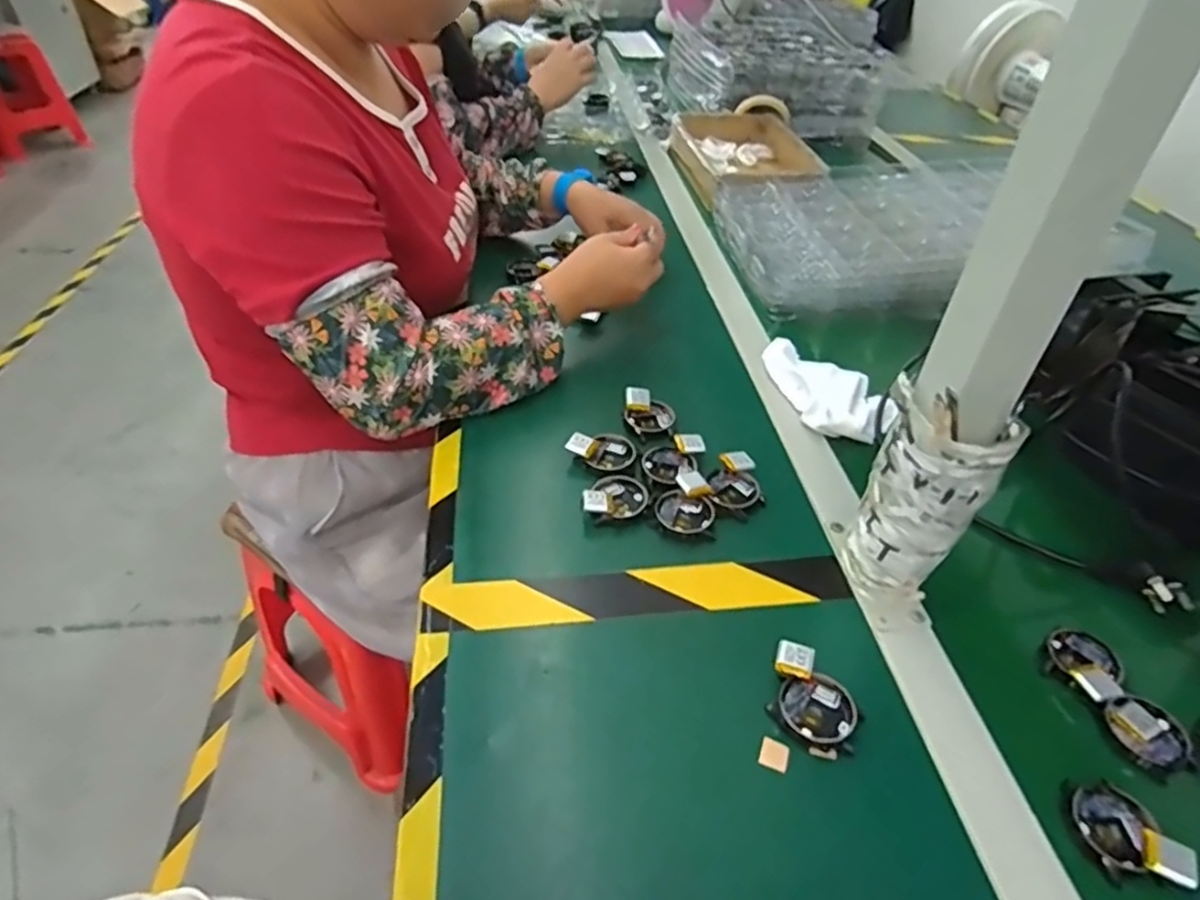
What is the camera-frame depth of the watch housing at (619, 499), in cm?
53.6
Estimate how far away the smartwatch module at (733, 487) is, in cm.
55.2
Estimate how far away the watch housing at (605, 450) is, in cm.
57.8
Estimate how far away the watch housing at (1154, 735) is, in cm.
42.0
